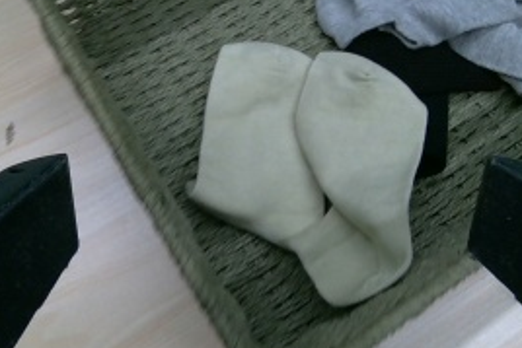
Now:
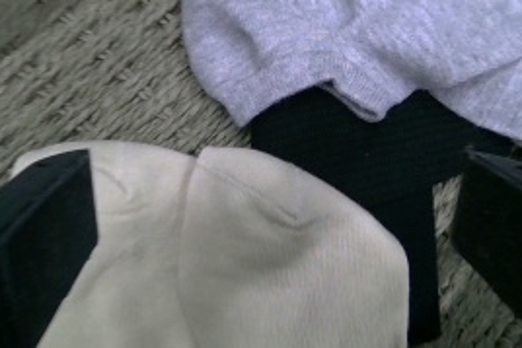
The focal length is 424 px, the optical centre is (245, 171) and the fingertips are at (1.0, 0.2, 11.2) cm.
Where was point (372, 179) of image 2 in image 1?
[412, 79]
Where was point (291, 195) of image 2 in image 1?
[366, 74]
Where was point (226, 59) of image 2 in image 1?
[338, 14]
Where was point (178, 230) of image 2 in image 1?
[301, 87]
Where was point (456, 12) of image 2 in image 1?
[466, 1]
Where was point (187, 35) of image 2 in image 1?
[318, 4]
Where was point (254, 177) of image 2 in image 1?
[347, 62]
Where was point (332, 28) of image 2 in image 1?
[397, 3]
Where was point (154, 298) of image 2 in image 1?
[282, 120]
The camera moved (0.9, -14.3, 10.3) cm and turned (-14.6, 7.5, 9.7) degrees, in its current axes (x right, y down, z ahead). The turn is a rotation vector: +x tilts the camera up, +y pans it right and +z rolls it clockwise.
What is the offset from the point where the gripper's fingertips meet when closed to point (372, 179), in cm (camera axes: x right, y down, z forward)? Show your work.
In image 1: (412, 79)
Lens distortion: small
Corrected for the turn = (412, 79) rotated by (14.6, -7.5, -9.7) degrees = (336, -61)
Parallax in y = -61 - 179 = -240 px
Pixels from centre = -61 - 171 = -232 px
Depth = (focal length × move down - pixels from centre × move ahead) / parallax = (424 × (-14.3) - (-232) × 10.3) / (-240) = (-6063.2 - (-2389.6)) / (-240) = -3673.6 / (-240) = 15.3 cm
Right of the camera = (x - centre x) × depth / focal length = (372 - 245) × 15.3 / 424 = 4.6 cm
Down from the camera = (y - centre y) × depth / focal length = (179 - 171) × 15.3 / 424 = 0.3 cm
Offset = (right, down, depth) - fingertips = (4.6, 0.3, 15.3) - (1.0, 0.2, 11.2) = (3.6, 0.1, 4.1) cm
Between the fingers? no
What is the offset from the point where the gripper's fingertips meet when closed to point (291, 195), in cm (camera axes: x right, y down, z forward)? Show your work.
In image 1: (366, 74)
Lens distortion: small
Corrected for the turn = (366, 74) rotated by (14.6, -7.5, -9.7) degrees = (288, -61)
Parallax in y = -61 - 195 = -256 px
Pixels from centre = -61 - 171 = -232 px
Depth = (focal length × move down - pixels from centre × move ahead) / parallax = (424 × (-14.3) - (-232) × 10.3) / (-256) = (-6063.2 - (-2389.6)) / (-256) = -3673.6 / (-256) = 14.3 cm
Right of the camera = (x - centre x) × depth / focal length = (291 - 245) × 14.3 / 424 = 1.6 cm
Down from the camera = (y - centre y) × depth / focal length = (195 - 171) × 14.3 / 424 = 0.8 cm
Offset = (right, down, depth) - fingertips = (1.6, 0.8, 14.3) - (1.0, 0.2, 11.2) = (0.6, 0.6, 3.1) cm
Between the fingers? no
